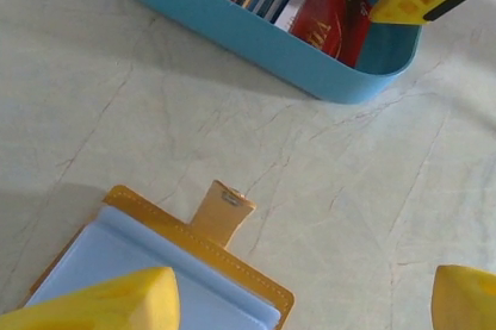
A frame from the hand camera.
(1) What is the separation between the fingertips and the blue tray at [245, 33] (inches)?
Solution: About 7.6 in.
